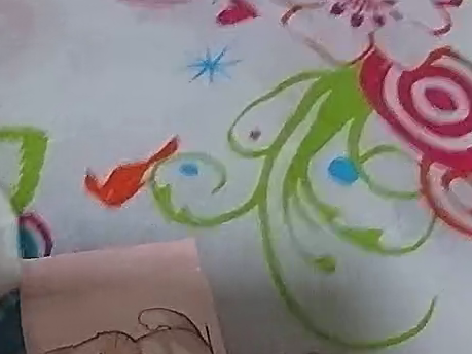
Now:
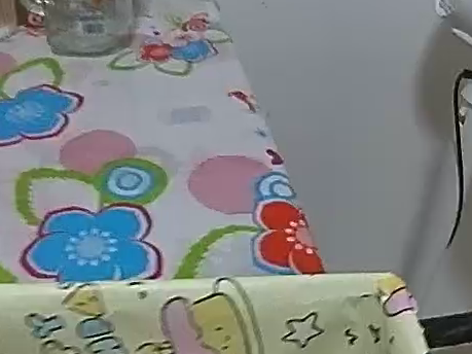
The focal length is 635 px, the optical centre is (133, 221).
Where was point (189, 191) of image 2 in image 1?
out of view
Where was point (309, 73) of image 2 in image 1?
out of view
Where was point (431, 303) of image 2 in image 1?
out of view
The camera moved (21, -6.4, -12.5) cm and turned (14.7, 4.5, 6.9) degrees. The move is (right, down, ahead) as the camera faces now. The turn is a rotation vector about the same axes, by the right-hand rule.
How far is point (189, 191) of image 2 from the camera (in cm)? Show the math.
In image 1: out of view, so can't triangulate
Estimated depth ≈ 39.9 cm
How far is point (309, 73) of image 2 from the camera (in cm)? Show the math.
In image 1: out of view, so can't triangulate
Estimated depth ≈ 73.9 cm
